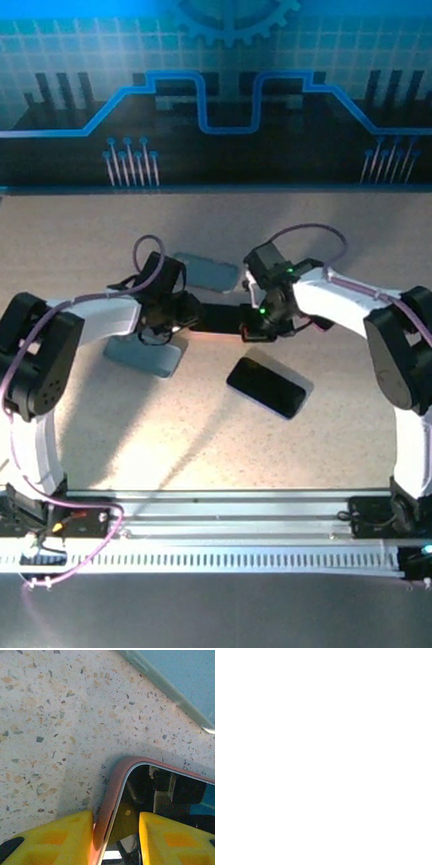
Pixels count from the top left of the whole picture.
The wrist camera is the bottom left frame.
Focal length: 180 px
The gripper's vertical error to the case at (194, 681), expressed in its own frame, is 65 millimetres up.
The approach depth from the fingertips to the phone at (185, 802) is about 25 millimetres.
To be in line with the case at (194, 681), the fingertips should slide 52 millimetres to the right.
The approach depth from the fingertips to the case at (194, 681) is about 59 millimetres.
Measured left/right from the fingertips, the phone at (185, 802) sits 47 millimetres to the right.
